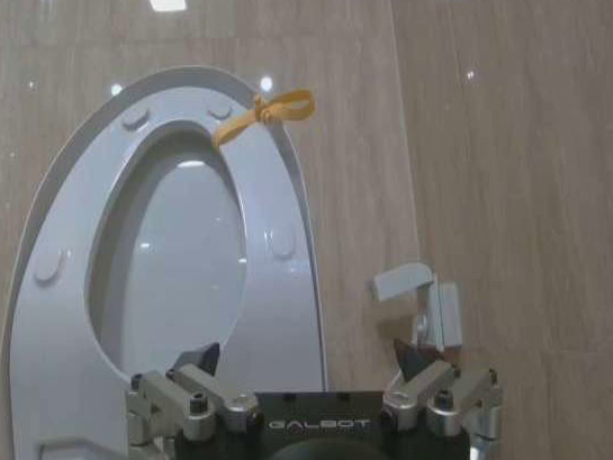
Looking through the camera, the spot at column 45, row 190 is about 19.3 inches away.
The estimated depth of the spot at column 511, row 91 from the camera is 19.5 inches.
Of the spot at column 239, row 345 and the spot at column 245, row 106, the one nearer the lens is the spot at column 239, row 345.
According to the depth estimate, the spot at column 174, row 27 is 34.6 inches from the camera.
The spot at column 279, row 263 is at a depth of 17.3 inches.
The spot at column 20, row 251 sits 17.2 inches from the camera.
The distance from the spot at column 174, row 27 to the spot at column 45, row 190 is 20.1 inches.
